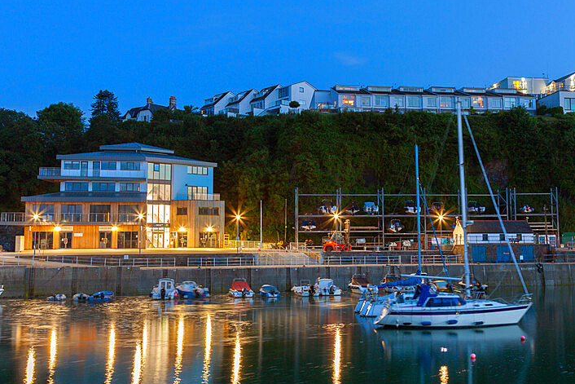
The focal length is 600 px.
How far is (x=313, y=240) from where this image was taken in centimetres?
7595

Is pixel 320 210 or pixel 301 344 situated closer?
pixel 301 344

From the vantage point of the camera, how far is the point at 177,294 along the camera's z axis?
159 feet

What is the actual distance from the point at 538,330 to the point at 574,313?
798 cm

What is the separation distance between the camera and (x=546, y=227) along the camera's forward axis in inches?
2795

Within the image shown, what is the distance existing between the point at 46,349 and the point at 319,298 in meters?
23.7

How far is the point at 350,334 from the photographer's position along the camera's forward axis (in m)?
33.6

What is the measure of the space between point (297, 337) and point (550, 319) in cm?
1735

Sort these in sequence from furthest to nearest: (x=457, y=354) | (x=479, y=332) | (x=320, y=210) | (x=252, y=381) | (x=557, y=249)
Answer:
(x=320, y=210), (x=557, y=249), (x=479, y=332), (x=457, y=354), (x=252, y=381)

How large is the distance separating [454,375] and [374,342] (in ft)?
24.0

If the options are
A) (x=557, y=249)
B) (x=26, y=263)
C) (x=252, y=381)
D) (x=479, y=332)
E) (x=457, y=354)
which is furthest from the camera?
(x=557, y=249)

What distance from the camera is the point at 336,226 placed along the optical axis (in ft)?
230

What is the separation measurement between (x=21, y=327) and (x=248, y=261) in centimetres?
2172

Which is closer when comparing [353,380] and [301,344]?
[353,380]

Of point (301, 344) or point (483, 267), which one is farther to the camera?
point (483, 267)

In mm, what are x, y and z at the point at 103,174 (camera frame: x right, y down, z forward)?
(-20556, -1949, 68588)

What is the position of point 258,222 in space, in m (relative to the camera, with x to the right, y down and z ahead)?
(-3.64, 3.94, 76.77)

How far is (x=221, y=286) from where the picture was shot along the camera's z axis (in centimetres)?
5172

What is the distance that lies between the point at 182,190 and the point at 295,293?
26049 mm

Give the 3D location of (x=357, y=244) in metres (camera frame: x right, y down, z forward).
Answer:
(8.02, 6.00, 68.46)

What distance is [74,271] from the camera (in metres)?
50.0

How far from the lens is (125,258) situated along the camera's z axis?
52534mm

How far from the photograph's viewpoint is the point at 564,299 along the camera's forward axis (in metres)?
47.0
